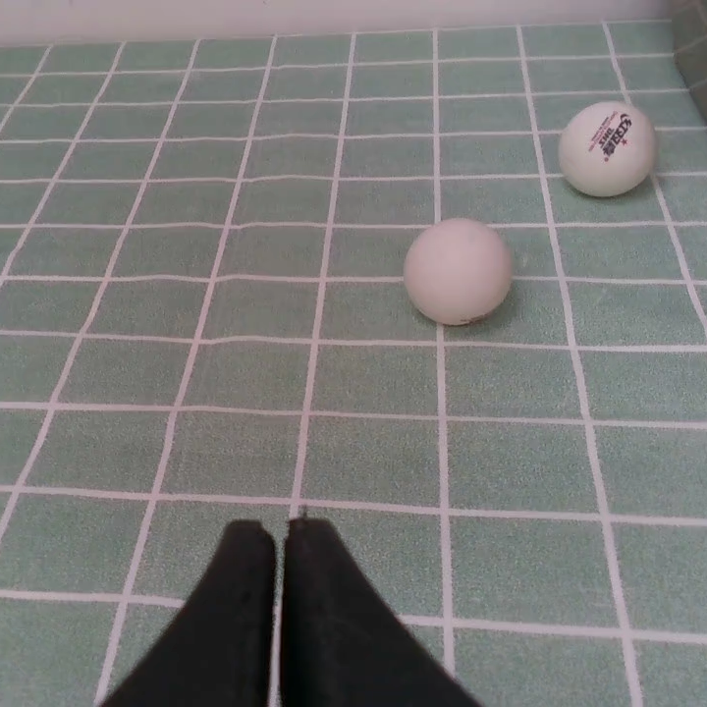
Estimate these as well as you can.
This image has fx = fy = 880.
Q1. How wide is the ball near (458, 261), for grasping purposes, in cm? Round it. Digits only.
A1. 4

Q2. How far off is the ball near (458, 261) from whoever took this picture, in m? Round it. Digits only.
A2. 0.33

